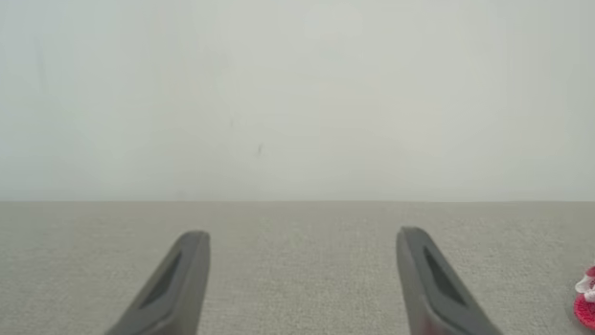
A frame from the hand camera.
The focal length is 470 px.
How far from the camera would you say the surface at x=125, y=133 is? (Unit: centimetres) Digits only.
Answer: 64.9
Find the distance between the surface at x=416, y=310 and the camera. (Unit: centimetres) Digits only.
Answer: 9.1
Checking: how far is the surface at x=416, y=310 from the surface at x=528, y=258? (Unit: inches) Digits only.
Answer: 12.7
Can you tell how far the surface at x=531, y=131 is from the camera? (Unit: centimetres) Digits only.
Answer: 59.4
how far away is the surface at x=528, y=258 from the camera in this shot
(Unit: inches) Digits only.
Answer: 14.4
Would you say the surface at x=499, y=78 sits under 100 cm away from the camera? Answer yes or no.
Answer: Yes.
